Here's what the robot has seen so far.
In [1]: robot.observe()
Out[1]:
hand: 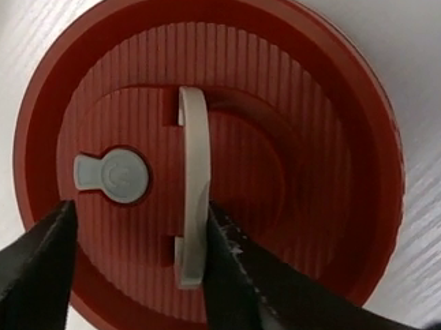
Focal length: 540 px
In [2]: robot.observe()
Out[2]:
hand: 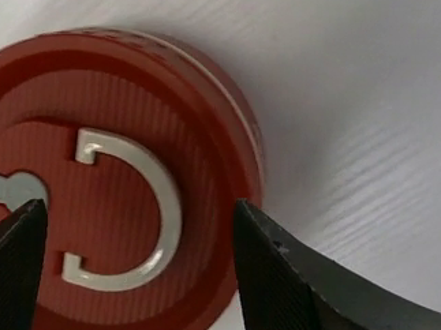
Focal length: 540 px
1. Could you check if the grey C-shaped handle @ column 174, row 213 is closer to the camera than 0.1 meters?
No.
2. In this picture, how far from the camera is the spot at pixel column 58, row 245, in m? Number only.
0.178
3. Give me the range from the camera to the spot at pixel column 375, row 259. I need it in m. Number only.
0.226
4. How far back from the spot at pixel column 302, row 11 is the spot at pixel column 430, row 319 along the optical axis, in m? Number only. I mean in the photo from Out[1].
0.066
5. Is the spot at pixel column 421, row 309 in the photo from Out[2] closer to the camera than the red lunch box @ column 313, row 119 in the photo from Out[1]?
Yes.
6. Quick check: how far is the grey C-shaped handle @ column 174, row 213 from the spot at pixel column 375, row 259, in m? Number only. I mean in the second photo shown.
0.098
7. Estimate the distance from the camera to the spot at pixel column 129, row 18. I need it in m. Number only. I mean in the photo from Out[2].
0.216
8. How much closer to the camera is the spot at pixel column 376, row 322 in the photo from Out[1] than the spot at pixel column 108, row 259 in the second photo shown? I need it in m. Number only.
0.100
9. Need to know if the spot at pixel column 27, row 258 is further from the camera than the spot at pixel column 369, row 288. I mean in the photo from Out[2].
Yes.
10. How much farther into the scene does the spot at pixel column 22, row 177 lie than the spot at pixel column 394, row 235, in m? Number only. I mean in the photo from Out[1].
0.022
